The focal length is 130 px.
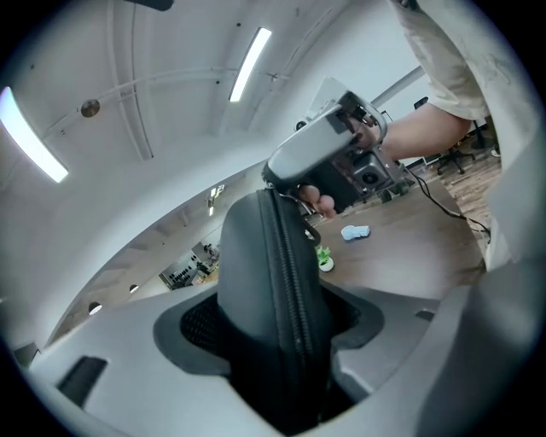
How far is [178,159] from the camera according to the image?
2127 mm

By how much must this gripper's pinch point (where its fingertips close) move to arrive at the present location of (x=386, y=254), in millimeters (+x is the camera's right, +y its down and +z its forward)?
(385, 72, 240)

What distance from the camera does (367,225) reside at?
55.4 centimetres

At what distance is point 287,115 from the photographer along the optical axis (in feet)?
8.481

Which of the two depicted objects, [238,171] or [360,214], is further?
[238,171]

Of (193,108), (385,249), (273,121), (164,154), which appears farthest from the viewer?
(273,121)

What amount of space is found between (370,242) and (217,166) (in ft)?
9.344

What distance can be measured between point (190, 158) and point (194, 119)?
0.820 m

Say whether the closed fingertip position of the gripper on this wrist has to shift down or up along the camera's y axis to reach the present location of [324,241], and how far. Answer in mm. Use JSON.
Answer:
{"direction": "down", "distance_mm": 89}

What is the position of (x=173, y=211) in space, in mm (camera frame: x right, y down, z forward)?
(-1756, -126, 1983)

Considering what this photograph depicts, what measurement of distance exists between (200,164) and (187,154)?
0.390 m

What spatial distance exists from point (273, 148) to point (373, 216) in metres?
3.473

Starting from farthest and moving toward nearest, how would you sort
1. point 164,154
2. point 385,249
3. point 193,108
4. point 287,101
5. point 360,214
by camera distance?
point 287,101 > point 164,154 > point 193,108 > point 360,214 > point 385,249

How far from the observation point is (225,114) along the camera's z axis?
2136 millimetres

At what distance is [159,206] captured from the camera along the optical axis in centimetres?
180.0

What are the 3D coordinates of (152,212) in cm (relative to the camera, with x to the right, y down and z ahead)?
(-202.3, -10.5, 172.2)

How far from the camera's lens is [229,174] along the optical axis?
2.597 m

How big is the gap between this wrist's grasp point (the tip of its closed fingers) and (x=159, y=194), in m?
2.688

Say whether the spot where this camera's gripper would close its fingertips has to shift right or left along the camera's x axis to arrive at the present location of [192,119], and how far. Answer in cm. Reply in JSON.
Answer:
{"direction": "left", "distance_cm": 160.1}

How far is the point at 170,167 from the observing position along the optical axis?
2.014 meters

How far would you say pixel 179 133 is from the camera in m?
2.039

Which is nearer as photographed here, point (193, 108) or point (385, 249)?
point (385, 249)

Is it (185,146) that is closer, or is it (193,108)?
(193,108)

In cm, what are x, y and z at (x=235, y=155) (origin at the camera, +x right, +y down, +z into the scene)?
(-83.7, -146.0, 277.9)

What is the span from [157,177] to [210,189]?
104.8cm

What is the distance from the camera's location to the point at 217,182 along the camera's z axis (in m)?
2.431

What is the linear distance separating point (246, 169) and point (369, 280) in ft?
10.009
